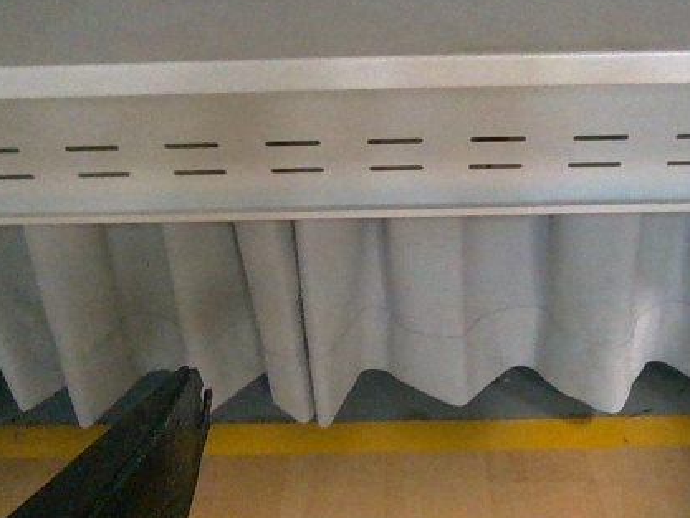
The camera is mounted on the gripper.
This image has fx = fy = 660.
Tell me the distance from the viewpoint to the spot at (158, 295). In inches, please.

31.0in

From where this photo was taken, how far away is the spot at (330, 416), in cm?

74.5cm

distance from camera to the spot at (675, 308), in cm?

74.6cm

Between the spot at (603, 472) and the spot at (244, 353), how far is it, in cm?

44.9cm

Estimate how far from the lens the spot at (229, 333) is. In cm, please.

78.2cm

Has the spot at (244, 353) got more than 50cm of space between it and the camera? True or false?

True

